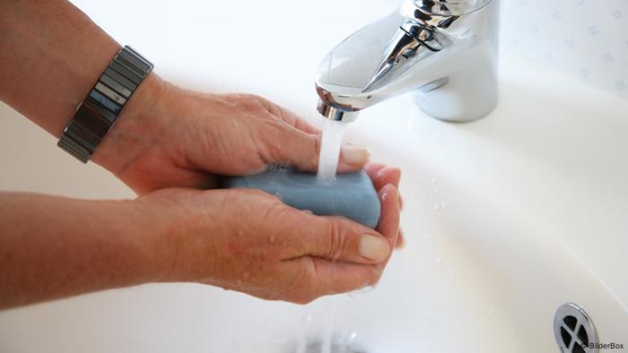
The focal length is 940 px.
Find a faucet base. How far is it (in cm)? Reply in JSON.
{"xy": [457, 99], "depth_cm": 53.0}
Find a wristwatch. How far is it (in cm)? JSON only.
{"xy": [104, 103], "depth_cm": 48.3}
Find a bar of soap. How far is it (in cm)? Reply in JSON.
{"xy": [319, 193], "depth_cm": 48.4}
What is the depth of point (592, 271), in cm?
47.1
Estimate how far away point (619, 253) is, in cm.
48.1
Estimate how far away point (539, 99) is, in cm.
55.9
